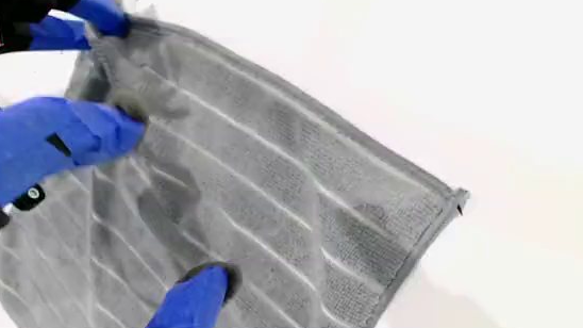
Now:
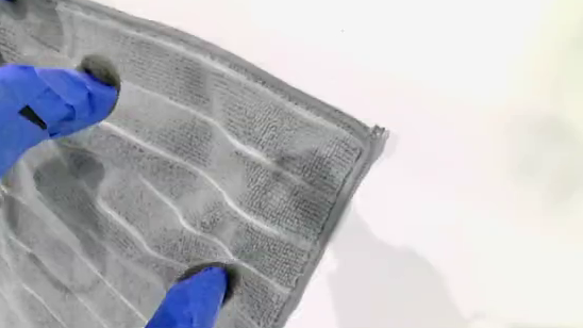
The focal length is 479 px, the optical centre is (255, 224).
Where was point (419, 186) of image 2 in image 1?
[503, 244]
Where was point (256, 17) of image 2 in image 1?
[347, 84]
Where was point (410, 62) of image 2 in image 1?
[496, 130]
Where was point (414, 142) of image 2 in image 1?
[499, 202]
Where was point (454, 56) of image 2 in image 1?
[541, 128]
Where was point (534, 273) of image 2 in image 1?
out of view
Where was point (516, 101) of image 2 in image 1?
out of view
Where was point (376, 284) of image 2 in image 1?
out of view
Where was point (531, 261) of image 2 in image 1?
out of view
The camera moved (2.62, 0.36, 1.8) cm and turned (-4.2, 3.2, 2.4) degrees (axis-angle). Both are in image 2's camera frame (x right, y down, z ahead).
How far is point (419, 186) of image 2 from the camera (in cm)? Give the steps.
Same point in image 1: (503, 244)
Lens distortion: small
Without the rotation = (503, 244) rotated by (4.2, -3.2, -2.4) degrees = (470, 199)
Shift in x = 470 - 419 = 51 px
Pixels from centre = 470 - 255 = 215 px
Depth = (focal length * move right - pixels from centre * move ahead) / shift = (479 * 2.62 - 215 * 1.8) / 51 = (1254.98 - 387) / 51 = 867.98 / 51 = 17.0 cm
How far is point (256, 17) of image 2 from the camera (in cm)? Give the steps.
Same point in image 1: (347, 84)
Lens distortion: small
Without the rotation = (347, 84) rotated by (4.2, -3.2, -2.4) degrees = (315, 43)
Shift in x = 315 - 256 = 59 px
Pixels from centre = 315 - 255 = 60 px
Depth = (focal length * move right - pixels from centre * move ahead) / shift = (479 * 2.62 - 60 * 1.8) / 59 = (1254.98 - 108) / 59 = 1146.98 / 59 = 19.4 cm
